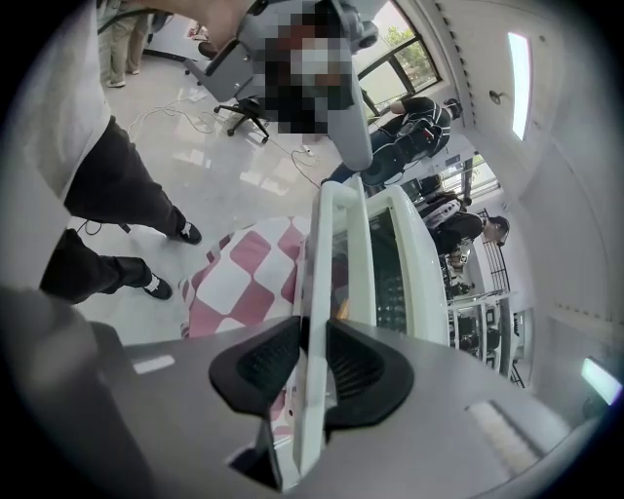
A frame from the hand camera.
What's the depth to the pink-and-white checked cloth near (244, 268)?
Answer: Its depth is about 27.5cm.
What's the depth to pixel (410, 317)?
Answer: Its depth is about 12.7cm.
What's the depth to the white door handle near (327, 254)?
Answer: Its depth is about 11.7cm.
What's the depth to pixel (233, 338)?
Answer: Its depth is about 6.1cm.
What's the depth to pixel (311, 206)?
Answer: Its depth is about 163.3cm.
